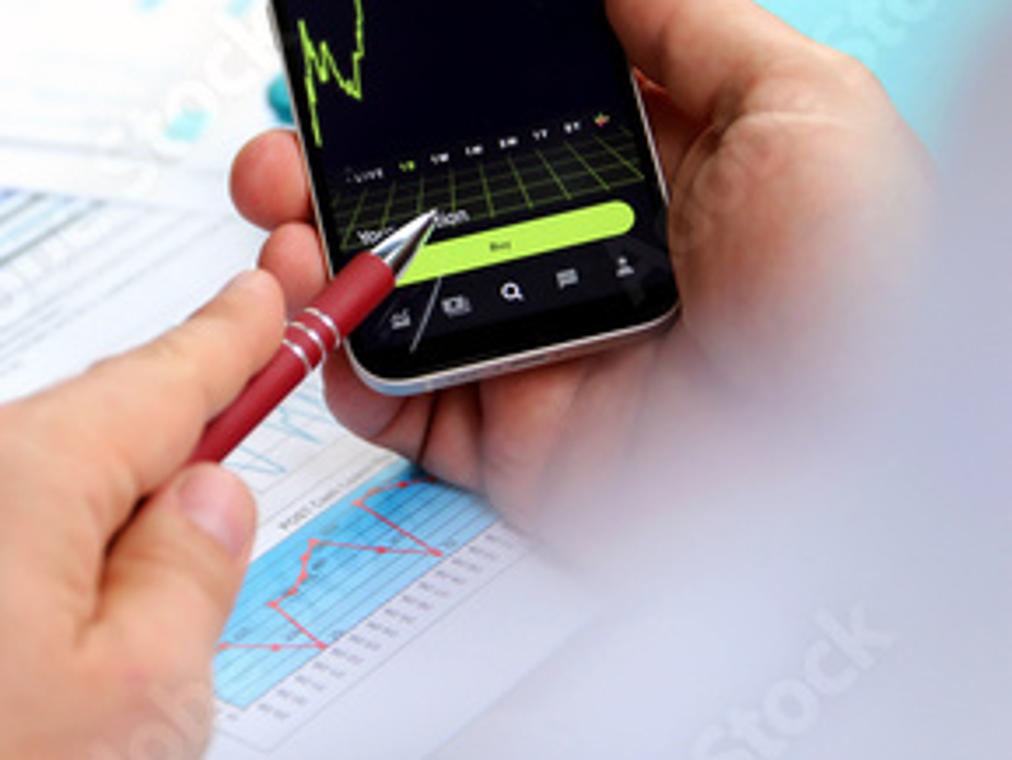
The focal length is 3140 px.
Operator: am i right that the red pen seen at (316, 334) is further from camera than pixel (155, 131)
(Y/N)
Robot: N
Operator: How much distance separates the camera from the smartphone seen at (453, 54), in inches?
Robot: 28.8 in
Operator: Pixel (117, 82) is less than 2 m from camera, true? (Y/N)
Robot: Y
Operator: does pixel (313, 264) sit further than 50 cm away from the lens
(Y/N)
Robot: Y
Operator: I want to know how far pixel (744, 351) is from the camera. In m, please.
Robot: 0.695 m
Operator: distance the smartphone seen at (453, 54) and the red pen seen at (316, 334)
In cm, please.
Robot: 10.1 cm
